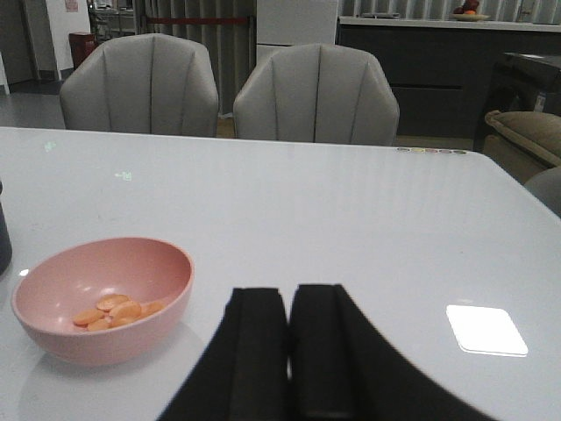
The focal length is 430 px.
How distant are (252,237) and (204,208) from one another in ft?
0.349

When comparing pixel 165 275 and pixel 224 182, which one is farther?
pixel 224 182

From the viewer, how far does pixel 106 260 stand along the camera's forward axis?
0.397m

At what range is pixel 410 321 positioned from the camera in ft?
1.308

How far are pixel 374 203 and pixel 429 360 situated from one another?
1.023 feet

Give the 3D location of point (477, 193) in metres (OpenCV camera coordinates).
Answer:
(0.313, -0.011, 0.684)

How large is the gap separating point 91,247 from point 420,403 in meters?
0.376

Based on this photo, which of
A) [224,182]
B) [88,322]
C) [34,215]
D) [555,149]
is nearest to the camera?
[88,322]

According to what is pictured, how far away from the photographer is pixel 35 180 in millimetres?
676

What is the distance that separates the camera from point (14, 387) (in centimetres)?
31.6

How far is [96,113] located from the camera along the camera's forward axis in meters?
1.349

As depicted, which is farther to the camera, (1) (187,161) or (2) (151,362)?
(1) (187,161)

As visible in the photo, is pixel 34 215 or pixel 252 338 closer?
pixel 252 338

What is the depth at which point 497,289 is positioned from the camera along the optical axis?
45.1cm

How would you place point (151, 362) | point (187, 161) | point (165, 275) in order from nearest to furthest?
point (151, 362) < point (165, 275) < point (187, 161)

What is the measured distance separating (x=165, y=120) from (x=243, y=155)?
667mm

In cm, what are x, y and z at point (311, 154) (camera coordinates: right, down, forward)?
(6.5, -8.8, 83.5)

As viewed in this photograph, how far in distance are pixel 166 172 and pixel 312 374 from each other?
674 millimetres

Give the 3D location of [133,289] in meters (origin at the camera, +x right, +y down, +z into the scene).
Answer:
(-0.134, 0.083, 0.402)

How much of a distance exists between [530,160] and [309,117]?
2.283 feet

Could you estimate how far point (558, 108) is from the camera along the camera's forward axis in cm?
153.9

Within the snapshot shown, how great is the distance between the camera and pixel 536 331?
392 mm

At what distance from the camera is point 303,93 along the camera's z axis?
1.316 metres
